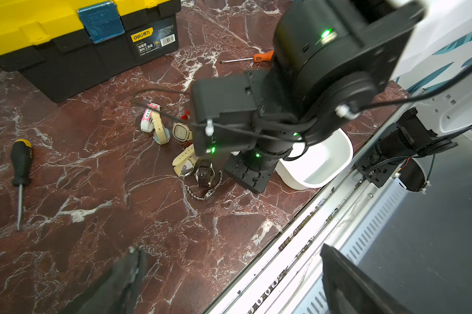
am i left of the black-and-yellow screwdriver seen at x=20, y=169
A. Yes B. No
B
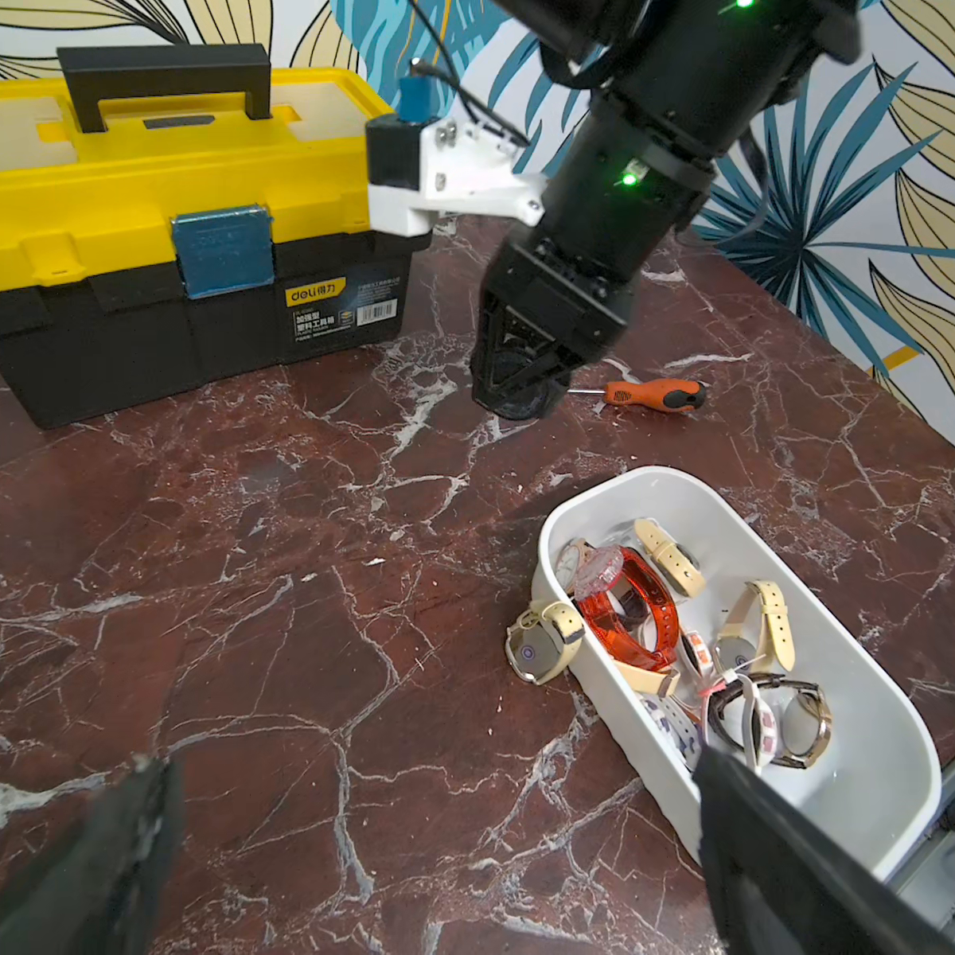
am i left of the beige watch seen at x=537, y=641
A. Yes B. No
A
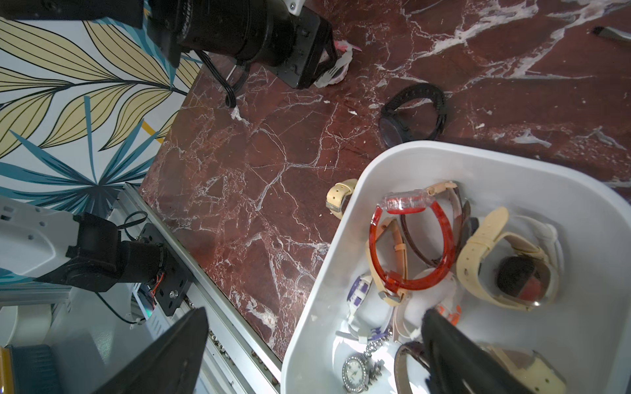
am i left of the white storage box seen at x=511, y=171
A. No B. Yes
B
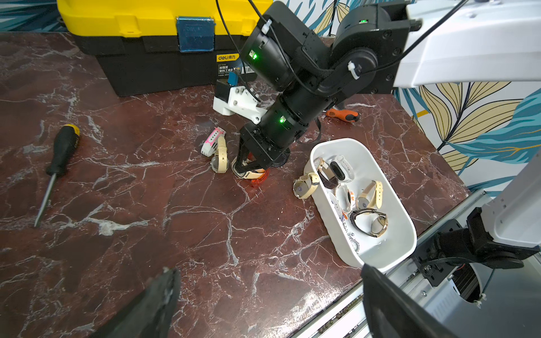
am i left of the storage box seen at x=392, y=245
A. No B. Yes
B
